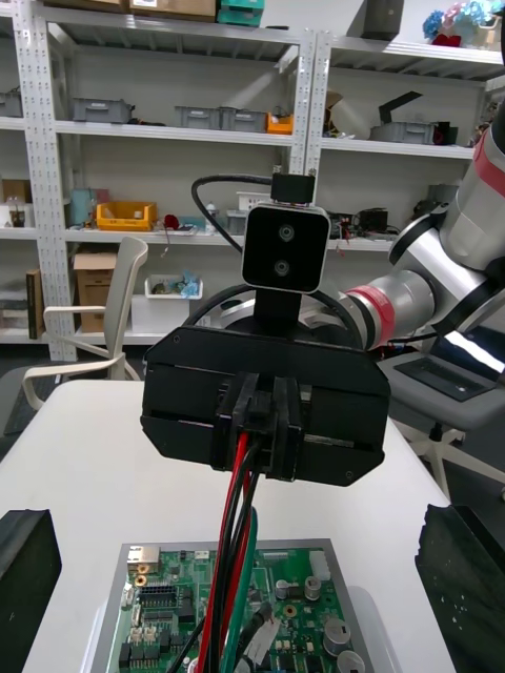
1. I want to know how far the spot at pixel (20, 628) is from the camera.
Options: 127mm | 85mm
85mm
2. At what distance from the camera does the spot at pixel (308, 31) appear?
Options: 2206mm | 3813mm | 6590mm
2206mm
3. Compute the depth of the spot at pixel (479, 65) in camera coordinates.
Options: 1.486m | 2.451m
2.451m
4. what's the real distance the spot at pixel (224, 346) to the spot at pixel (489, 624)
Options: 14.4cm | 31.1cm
14.4cm
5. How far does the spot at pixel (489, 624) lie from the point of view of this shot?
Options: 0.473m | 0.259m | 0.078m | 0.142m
0.078m
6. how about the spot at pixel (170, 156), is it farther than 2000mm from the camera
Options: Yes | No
Yes
